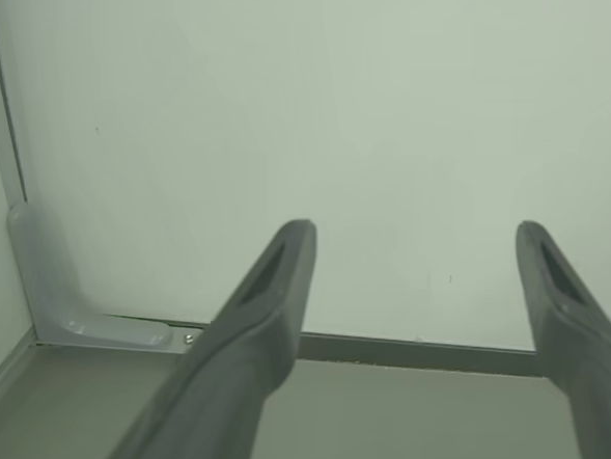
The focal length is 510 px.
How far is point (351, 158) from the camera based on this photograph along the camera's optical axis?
585 mm

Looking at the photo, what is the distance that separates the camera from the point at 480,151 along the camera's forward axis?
0.558 metres

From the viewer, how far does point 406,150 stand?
57.0 cm

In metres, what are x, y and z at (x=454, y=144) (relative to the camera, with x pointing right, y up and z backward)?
(0.170, 0.097, -0.559)

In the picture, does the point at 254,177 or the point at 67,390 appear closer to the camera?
the point at 254,177

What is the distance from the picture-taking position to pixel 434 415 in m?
0.681

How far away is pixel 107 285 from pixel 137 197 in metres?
0.148

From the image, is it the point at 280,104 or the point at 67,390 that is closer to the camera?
the point at 280,104

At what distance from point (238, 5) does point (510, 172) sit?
0.347m

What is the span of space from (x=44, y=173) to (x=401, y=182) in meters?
0.412

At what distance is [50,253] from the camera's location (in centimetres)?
66.2

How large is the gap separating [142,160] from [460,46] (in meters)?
0.376

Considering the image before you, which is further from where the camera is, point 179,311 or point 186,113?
point 179,311

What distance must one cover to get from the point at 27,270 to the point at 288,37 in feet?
1.332

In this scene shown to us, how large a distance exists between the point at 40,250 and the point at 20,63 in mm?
210

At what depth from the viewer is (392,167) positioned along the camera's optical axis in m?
0.585

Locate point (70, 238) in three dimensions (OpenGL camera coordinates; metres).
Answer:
(-0.285, -0.010, -0.688)

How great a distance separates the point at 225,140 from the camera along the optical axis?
0.593 meters

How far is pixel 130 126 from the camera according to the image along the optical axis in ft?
1.960

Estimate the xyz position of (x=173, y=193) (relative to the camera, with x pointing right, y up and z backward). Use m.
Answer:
(-0.151, 0.043, -0.638)

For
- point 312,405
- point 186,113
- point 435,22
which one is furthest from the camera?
point 312,405

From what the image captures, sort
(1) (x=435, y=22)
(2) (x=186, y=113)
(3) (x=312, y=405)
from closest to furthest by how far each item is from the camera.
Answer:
(1) (x=435, y=22) < (2) (x=186, y=113) < (3) (x=312, y=405)

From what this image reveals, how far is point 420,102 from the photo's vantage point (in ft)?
1.765
